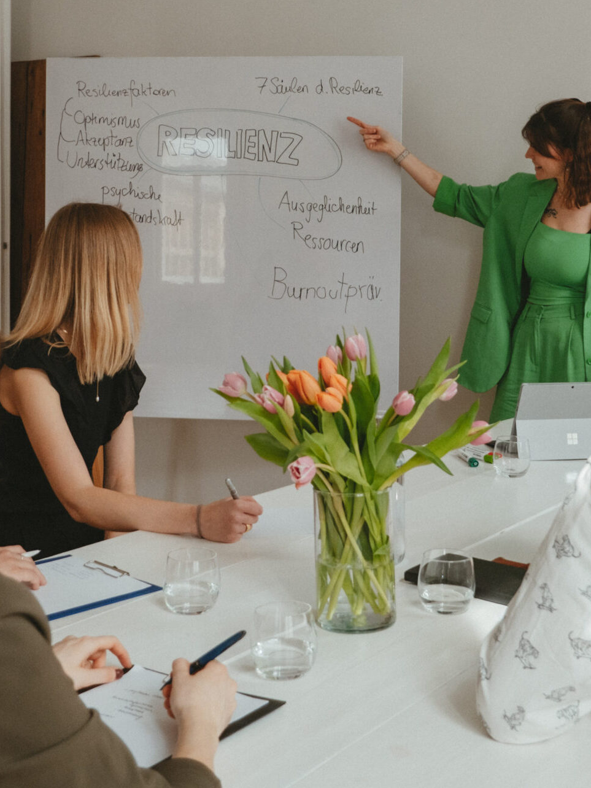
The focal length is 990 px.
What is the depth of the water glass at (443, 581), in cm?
143.6
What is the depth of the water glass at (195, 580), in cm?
139.8
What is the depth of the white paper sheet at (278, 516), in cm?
181.5
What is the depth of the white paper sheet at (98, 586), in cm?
148.0
